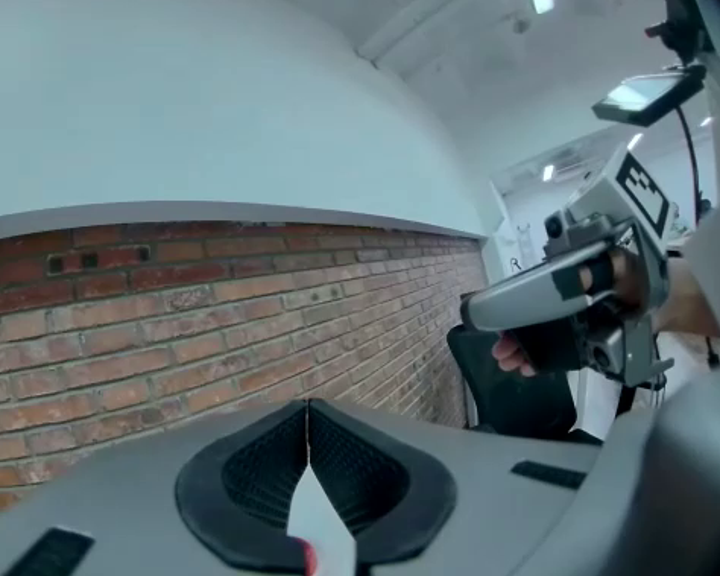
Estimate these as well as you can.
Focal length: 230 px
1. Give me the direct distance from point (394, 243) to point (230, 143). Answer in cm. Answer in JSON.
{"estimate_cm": 83.6}
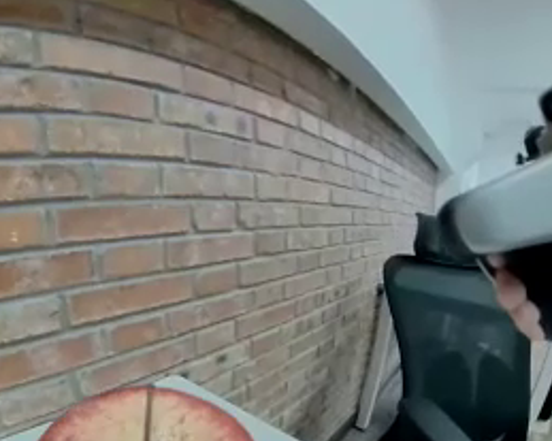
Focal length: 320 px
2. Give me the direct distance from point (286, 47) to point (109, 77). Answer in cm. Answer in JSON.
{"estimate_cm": 50.5}
